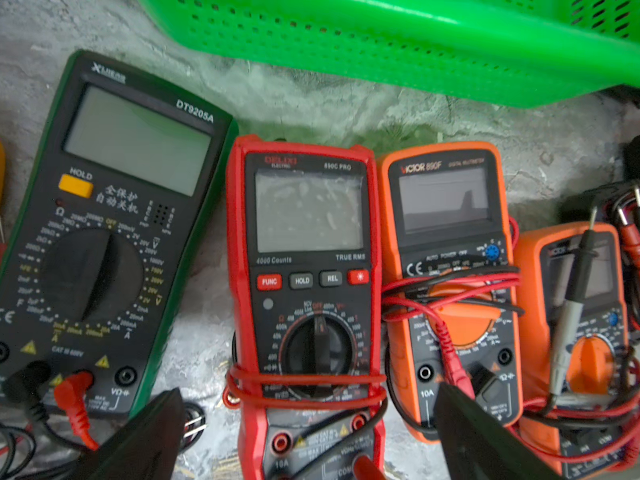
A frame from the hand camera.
Seen from the camera, of the spot at (515, 432) and the spot at (319, 331) the further one is the spot at (515, 432).
As for the spot at (181, 268) and the spot at (559, 87), the farther away is the spot at (559, 87).
Between the spot at (553, 219) and the spot at (170, 281), the nearer to the camera turns out to be the spot at (170, 281).
Measured point to point, the spot at (559, 87) and the spot at (553, 219) are 105 mm apart.
distance from the spot at (515, 432) to the spot at (170, 281) is roughly 253 mm
